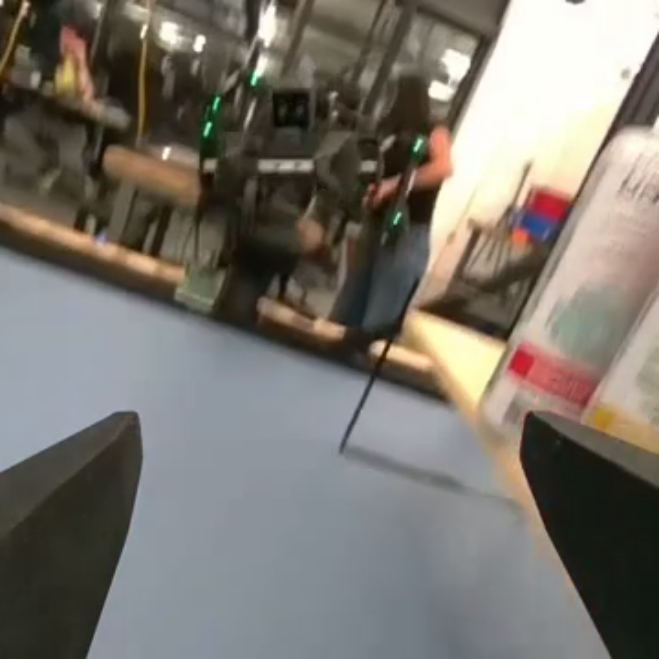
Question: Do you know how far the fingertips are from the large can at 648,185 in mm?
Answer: 231

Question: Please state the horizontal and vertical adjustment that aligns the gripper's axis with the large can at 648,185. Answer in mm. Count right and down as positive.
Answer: [152, -29]

